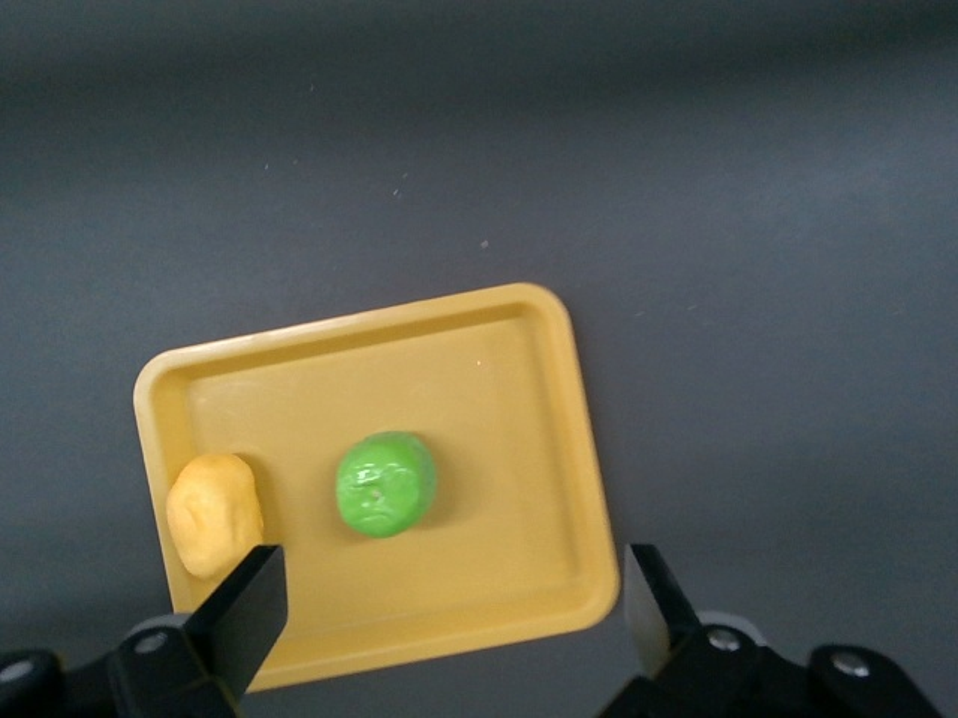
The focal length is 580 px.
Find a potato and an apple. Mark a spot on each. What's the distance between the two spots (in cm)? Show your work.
Potato: at (213, 510), depth ~ 39.5 cm
Apple: at (385, 480), depth ~ 38.2 cm
Difference across the image ~ 12.3 cm
Depth difference = 39.5 - 38.2 = 1.3 cm
Straight-line distance = sqrt(difference across the image**2 + depth difference**2) = sqrt(12.3**2 + 1.3**2) = 12.4 cm
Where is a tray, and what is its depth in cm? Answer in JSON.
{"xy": [494, 376], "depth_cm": 45.4}
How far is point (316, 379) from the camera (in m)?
0.45
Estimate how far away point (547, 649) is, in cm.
45.4
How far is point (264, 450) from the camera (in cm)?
45.1
